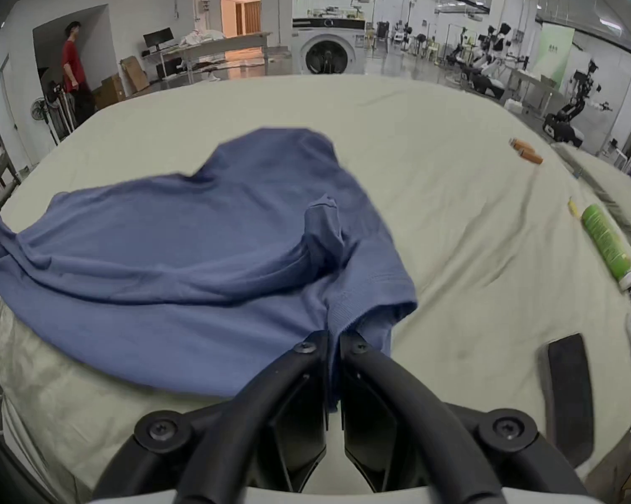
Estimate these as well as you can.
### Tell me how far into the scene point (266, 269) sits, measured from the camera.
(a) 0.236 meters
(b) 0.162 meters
(b)

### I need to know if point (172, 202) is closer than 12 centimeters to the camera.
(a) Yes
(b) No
(b)

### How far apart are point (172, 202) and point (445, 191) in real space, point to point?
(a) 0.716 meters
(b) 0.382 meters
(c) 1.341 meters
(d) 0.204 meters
(b)

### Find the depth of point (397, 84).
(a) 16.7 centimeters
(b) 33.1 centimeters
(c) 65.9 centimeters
(c)

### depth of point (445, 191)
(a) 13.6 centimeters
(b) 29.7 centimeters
(b)

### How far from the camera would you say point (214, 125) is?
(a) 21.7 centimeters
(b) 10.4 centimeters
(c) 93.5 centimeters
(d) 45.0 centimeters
(d)

